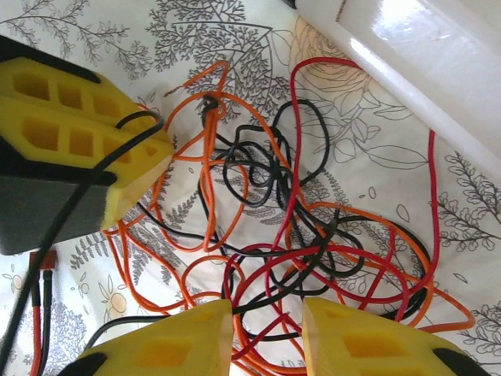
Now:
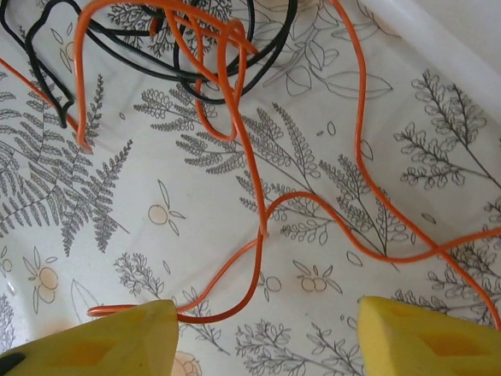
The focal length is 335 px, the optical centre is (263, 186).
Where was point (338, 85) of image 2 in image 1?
[379, 156]
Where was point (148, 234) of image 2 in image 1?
[207, 272]
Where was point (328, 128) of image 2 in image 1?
[369, 192]
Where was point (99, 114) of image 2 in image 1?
[172, 168]
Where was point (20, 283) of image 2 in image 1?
[93, 304]
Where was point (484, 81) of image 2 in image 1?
out of view
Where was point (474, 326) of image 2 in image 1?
on the gripper
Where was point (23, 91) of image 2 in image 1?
hidden
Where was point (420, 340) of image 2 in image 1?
on the gripper
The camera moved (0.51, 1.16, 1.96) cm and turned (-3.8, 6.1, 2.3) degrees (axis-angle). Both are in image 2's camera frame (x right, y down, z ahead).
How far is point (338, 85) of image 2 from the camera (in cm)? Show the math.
In image 1: (379, 156)
Lens distortion: small
With the camera's turn undone = (379, 156) rotated by (3.8, -6.1, -2.3) degrees = (339, 131)
Shift in y = 131 - 85 = 46 px
Pixels from centre = 131 - 186 = -55 px
Depth = (focal length · move down - pixels from centre · move ahead) / shift = (335 · 1.16 - (-55) · 1.96) / 46 = (388.6 - (-107.8)) / 46 = 496.4 / 46 = 10.8 cm
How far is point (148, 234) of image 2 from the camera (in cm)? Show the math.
In image 1: (207, 272)
Lens distortion: small
With the camera's turn undone = (207, 272) rotated by (3.8, -6.1, -2.3) degrees = (174, 253)
Shift in x = 174 - 148 = 26 px
Pixels from centre = 174 - 263 = -89 px
Depth = (focal length · move right - pixels from centre · move ahead) / shift = (335 · 0.51 - (-89) · 1.96) / 26 = (170.85 - (-174.44)) / 26 = 345.29 / 26 = 13.3 cm
